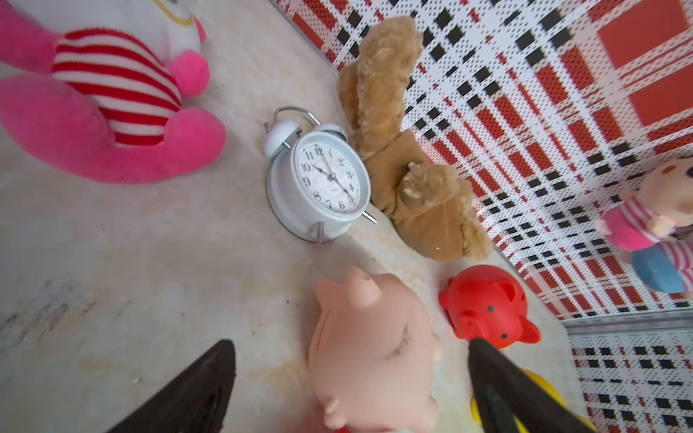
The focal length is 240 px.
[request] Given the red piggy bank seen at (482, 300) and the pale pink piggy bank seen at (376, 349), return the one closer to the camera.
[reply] the pale pink piggy bank
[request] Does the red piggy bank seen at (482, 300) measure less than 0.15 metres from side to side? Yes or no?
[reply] yes
